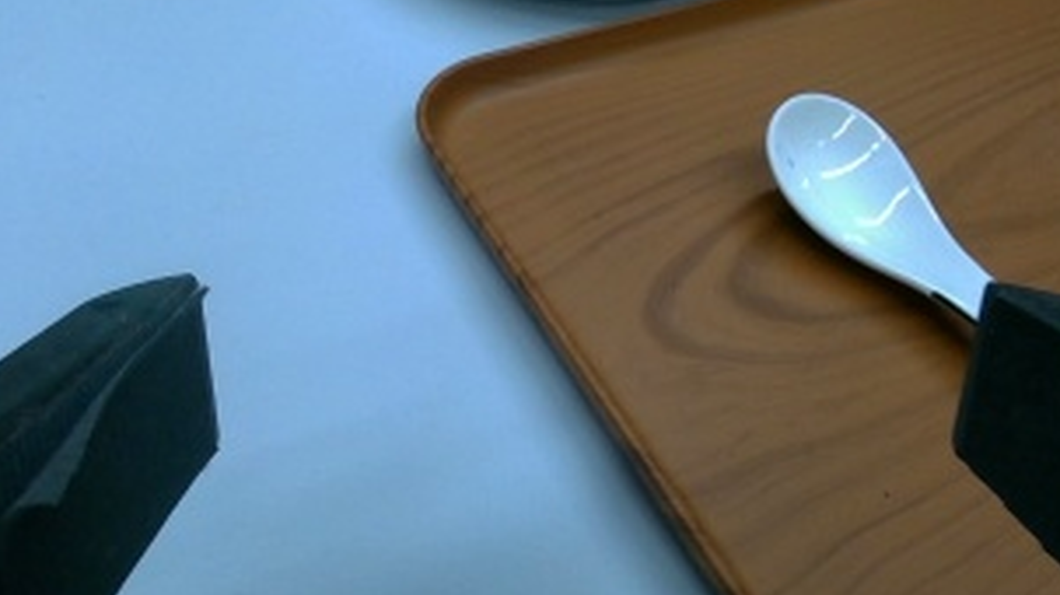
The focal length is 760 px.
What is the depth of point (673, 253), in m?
0.22
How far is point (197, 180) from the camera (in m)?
0.23
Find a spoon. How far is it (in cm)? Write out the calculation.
Position in the image: (872, 201)
Endpoints: (783, 102), (962, 318)
Span in pixels = sqrt((962 - 783)^2 + (318 - 102)^2) = 281 px
Actual span: about 7.8 cm
Distance from the camera = focal length * actual span / span in pixels = 760 * 7.8 / 281 = 21.1 cm
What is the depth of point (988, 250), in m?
0.22
